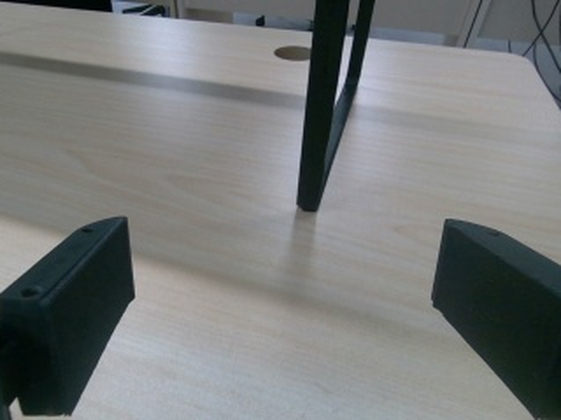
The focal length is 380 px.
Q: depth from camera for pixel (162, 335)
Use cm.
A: Around 13 centimeters.
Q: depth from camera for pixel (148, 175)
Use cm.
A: Around 20 centimeters.
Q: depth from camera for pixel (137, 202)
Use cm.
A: Around 18 centimeters.
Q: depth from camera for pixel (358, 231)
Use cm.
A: Around 18 centimeters.
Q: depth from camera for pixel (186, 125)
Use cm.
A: Around 25 centimeters.
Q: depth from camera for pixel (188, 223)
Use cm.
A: Around 17 centimeters.
